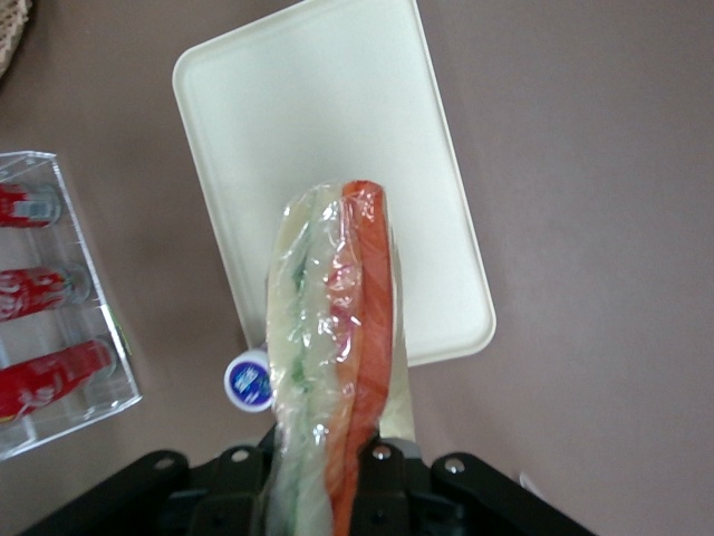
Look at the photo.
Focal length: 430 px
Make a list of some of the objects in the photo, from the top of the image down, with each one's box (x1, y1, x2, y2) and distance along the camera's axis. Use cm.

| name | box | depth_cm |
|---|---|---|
| white plastic tray | [173, 0, 495, 365] | 44.9 |
| clear plastic bin | [0, 152, 141, 460] | 47.7 |
| red soda can | [0, 182, 61, 228] | 46.4 |
| red soda can | [0, 265, 91, 322] | 43.5 |
| red soda can | [0, 338, 116, 423] | 41.4 |

